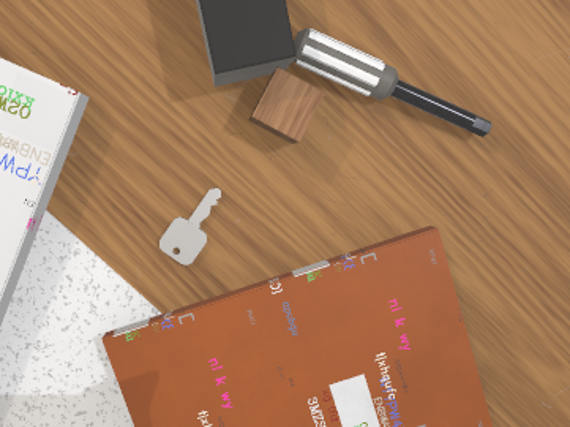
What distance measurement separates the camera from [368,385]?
314 millimetres

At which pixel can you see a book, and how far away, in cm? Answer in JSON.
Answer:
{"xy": [302, 386], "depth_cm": 30.9}

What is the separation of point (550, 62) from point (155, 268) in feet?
0.786

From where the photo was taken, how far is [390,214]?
1.045ft

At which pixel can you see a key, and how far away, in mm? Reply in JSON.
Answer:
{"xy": [188, 231], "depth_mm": 301}

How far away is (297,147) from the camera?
0.308 meters

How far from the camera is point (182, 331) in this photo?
0.298 m

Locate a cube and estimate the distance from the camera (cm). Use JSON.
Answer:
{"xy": [286, 106], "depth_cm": 27.9}

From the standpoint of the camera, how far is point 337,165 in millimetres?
312

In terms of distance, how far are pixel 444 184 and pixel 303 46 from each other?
108 millimetres

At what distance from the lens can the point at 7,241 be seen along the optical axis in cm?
27.2

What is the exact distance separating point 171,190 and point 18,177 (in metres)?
0.078

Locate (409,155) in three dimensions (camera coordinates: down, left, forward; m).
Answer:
(-0.031, -0.067, 0.317)

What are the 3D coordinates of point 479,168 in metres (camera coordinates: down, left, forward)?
(-0.024, -0.105, 0.323)

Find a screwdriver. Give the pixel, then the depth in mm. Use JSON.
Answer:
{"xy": [375, 78], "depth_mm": 292}

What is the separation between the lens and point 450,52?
1.032ft

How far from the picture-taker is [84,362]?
305mm
